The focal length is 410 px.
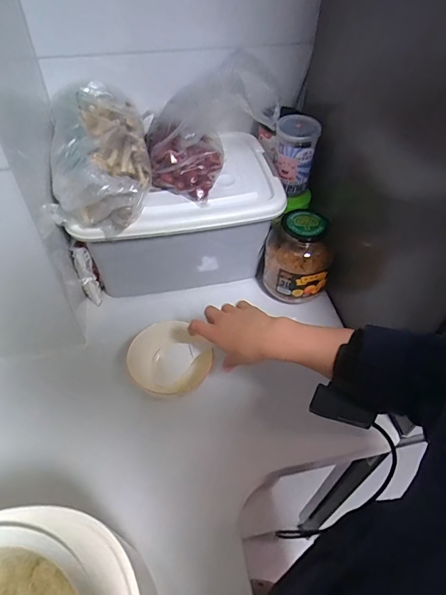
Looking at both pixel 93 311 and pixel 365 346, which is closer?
pixel 365 346

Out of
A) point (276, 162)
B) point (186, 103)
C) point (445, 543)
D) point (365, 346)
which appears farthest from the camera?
point (276, 162)

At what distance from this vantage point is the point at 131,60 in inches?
29.64

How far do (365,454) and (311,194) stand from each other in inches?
19.16

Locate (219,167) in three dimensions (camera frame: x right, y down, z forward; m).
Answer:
(-0.007, -0.225, 0.703)

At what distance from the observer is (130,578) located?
0.361 m

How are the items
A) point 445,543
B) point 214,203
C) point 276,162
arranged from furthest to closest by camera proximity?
point 276,162 → point 214,203 → point 445,543

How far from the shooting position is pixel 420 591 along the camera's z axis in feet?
0.770

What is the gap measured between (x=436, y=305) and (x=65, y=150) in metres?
0.716

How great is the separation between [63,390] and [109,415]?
0.305 ft

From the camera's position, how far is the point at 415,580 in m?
0.244

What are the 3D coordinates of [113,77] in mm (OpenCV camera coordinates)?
(-214, -429, 791)

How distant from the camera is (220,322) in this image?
0.570 m

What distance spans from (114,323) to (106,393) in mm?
180

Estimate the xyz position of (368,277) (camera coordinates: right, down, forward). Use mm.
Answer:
(288, -40, 801)

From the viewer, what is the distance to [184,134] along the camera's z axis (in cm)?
66.7

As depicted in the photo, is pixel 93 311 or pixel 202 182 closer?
pixel 202 182

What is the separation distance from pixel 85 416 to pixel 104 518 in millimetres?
174

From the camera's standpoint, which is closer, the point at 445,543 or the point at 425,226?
the point at 445,543

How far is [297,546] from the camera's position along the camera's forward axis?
2.055 feet

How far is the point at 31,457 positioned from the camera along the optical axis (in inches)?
25.36

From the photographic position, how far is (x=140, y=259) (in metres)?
0.905
